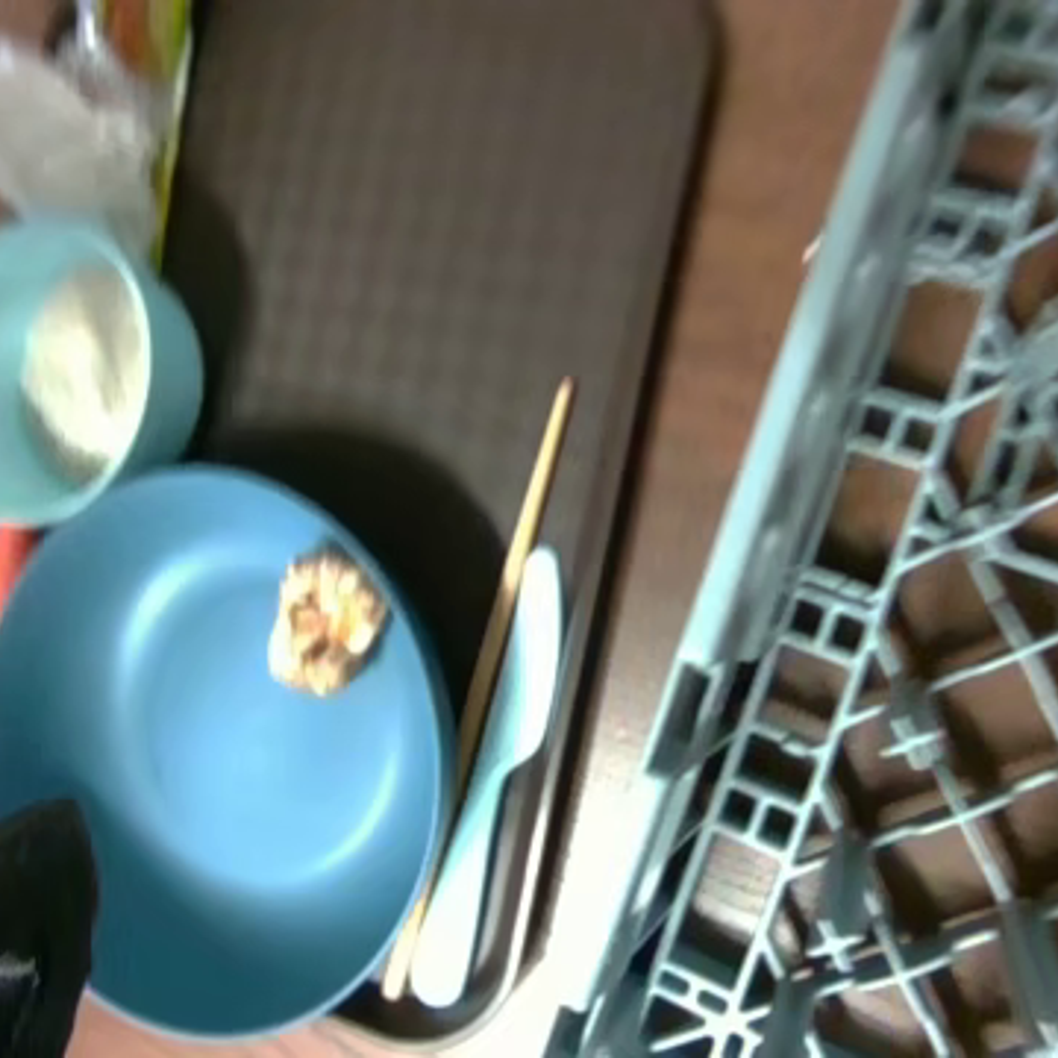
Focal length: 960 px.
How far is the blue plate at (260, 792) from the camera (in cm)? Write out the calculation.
Actual size ≈ 19.9 cm
Edges: (80, 514), (359, 981)
Size in pixels = sqrt((359 - 80)^2 + (981 - 514)^2) = 544 px
Distance from the camera = focal length * actual size / size in pixels = 960 * 19.9 / 544 = 35.1 cm
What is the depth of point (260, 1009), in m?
0.335
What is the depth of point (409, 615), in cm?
32.3
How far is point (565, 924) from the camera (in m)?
0.347
